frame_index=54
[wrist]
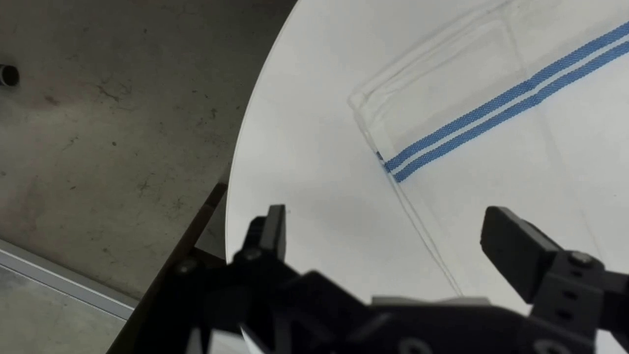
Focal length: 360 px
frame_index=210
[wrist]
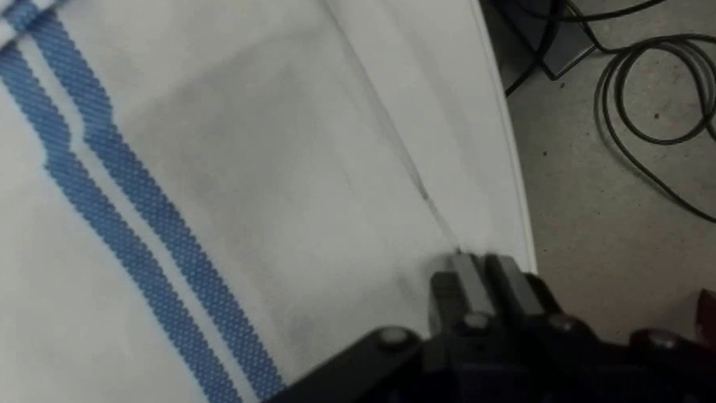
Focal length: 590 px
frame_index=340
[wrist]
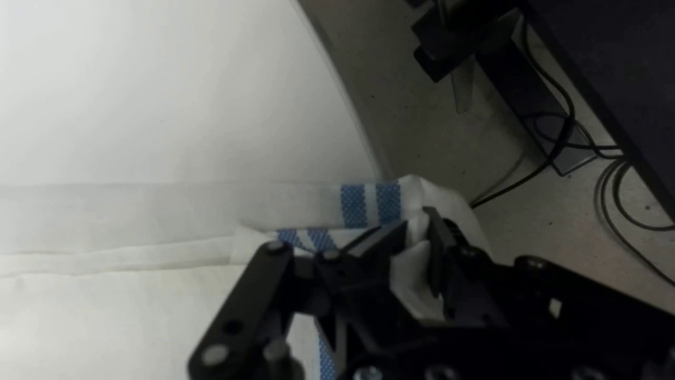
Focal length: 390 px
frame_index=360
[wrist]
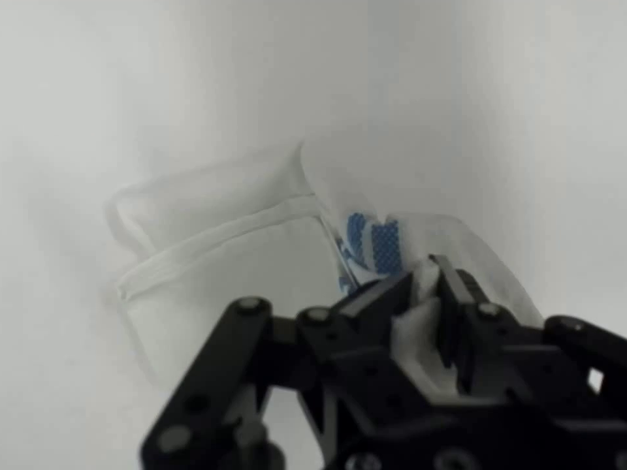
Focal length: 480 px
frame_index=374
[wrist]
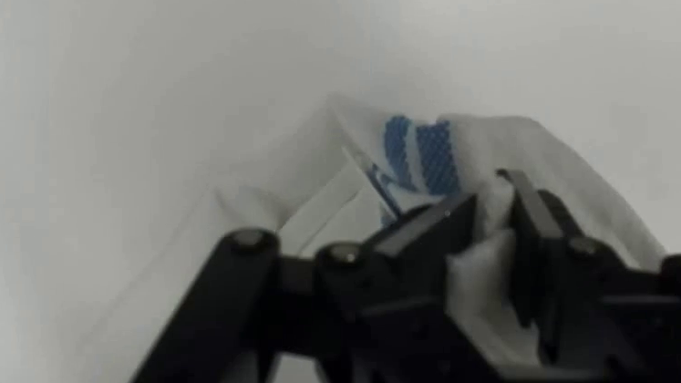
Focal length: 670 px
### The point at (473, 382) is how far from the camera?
0.090 m

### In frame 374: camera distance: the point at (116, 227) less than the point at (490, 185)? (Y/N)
N

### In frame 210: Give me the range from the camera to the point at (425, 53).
0.167 m

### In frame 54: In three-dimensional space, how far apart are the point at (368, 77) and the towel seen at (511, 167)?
0.159 m

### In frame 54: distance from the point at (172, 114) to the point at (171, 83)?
0.095 m

